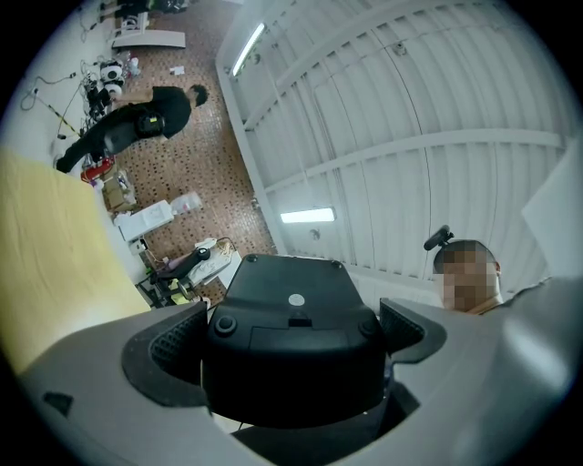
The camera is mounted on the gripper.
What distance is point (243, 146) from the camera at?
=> About 2577 millimetres.
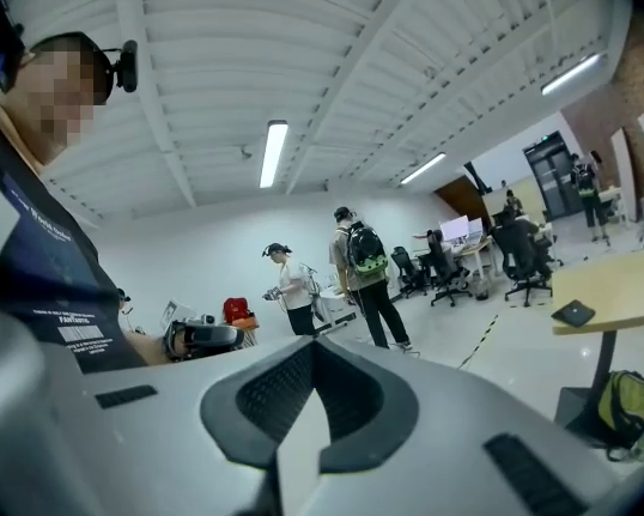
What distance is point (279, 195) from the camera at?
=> About 3348 millimetres.
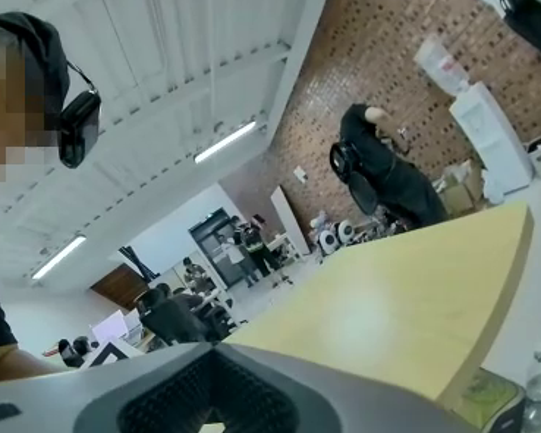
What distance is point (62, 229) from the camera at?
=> About 2628 millimetres.
